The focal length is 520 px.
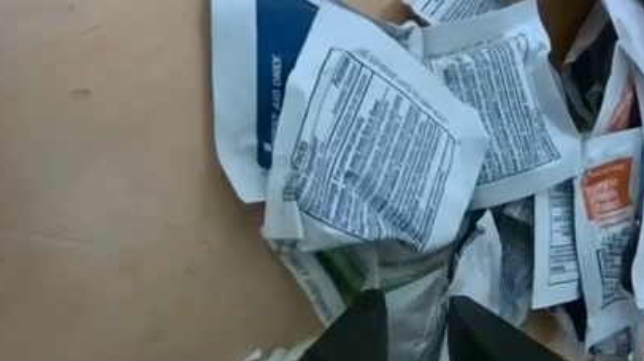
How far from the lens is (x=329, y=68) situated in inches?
3.96

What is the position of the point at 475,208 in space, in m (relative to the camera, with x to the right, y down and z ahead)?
(0.035, 0.006, 0.113)

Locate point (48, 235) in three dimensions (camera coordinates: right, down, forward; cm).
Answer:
(-4.4, 0.9, 8.8)

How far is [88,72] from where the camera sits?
0.302 feet

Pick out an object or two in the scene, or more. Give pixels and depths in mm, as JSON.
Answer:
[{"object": "crumpled grey-green sachet", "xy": [413, 317], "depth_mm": 107}, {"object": "top sachet", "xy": [373, 151], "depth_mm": 101}]

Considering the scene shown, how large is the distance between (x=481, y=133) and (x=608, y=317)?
71 mm

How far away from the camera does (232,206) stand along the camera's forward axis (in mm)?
106

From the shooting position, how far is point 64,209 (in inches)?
3.53

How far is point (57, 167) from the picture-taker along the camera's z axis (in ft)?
0.293

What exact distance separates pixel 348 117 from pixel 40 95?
0.051 metres

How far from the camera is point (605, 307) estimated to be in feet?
0.439

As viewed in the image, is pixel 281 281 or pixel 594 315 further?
pixel 594 315

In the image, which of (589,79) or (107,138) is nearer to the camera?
(107,138)

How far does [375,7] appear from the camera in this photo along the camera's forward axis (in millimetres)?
125

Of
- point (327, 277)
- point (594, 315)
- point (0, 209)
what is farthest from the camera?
point (594, 315)

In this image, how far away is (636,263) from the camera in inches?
5.21

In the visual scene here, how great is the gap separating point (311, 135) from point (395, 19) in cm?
4.7

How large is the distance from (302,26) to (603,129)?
0.084 meters
